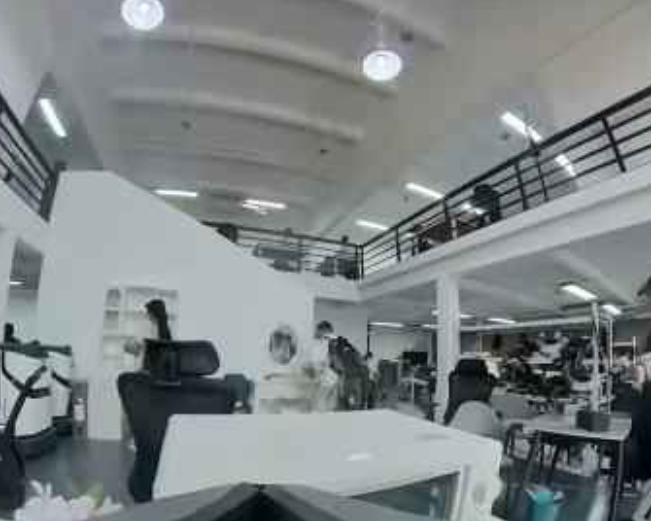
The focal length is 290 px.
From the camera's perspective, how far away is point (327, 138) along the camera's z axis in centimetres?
700.9

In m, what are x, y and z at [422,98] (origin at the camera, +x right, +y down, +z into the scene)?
(1.890, -3.100, 5.565)

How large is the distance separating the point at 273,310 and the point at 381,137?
4.663 metres

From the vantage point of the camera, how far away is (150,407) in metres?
0.941

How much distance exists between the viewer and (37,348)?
6.176 ft

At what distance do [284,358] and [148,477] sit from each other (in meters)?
3.285

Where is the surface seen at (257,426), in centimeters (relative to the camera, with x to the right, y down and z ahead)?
(-9.4, 24.4, 37.6)

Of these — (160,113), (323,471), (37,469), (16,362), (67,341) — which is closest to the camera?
(323,471)

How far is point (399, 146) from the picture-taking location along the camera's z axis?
6235mm

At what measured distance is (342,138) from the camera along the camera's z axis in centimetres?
706.3

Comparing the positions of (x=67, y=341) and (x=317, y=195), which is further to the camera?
(x=317, y=195)

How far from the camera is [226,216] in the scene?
8.764m

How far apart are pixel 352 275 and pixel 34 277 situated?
6.840 metres

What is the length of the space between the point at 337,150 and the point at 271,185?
209.2 centimetres

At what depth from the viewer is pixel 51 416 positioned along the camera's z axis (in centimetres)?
190.0

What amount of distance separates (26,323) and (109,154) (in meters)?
4.159

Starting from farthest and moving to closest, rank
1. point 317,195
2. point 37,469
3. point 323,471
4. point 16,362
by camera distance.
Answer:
point 317,195, point 16,362, point 37,469, point 323,471

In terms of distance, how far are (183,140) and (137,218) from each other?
11.497ft

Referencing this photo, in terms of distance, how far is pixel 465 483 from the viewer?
29.6cm

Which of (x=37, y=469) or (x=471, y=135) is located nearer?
(x=37, y=469)

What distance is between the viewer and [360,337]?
7321 mm

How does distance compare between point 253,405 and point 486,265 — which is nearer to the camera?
point 253,405

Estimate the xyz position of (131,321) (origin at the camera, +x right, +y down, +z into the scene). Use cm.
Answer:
(-246.1, 69.1, 315.0)
